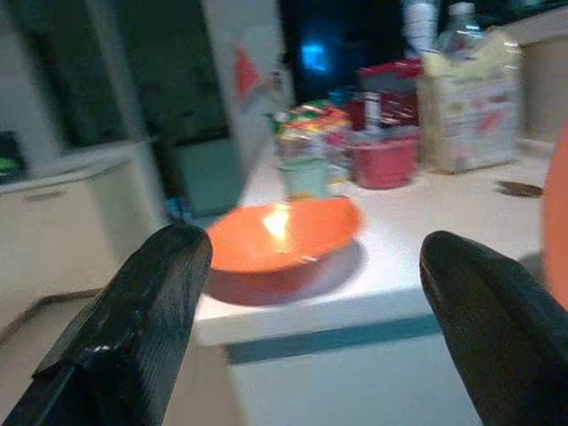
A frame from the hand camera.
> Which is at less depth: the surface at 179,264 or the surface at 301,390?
The nearer one is the surface at 179,264.
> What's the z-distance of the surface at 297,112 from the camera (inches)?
It's 30.9 inches away.
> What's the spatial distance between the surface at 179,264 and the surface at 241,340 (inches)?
11.9 inches
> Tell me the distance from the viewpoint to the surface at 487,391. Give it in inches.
2.9 inches from the camera.
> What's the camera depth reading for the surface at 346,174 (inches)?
The depth is 28.9 inches.
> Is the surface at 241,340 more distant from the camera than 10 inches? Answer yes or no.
Yes.
